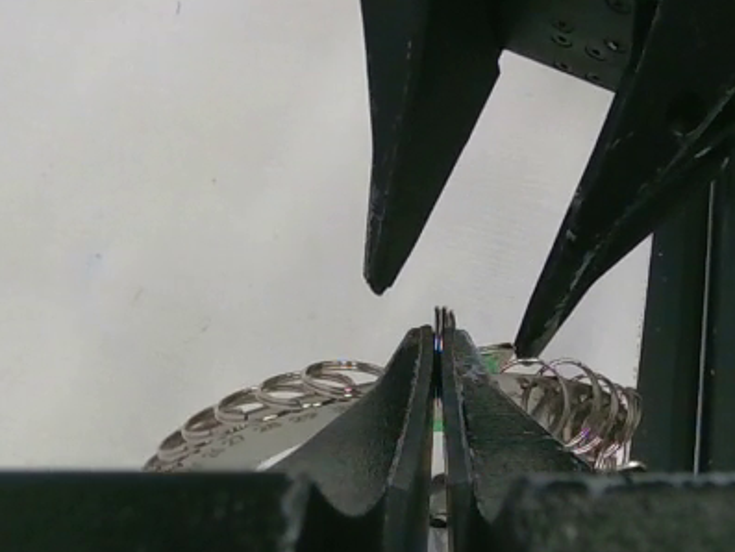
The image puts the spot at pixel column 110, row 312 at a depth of 39.7 centimeters.
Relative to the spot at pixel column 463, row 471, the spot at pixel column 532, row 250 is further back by 32.7 centimeters.
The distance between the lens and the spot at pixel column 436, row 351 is 13.2 centimeters.
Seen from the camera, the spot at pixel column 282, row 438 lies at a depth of 17.8 centimeters.
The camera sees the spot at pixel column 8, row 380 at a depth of 38.0 centimeters.
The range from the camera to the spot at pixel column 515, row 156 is 44.1 centimeters.
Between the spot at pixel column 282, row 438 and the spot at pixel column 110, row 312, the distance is 24.8 centimeters.
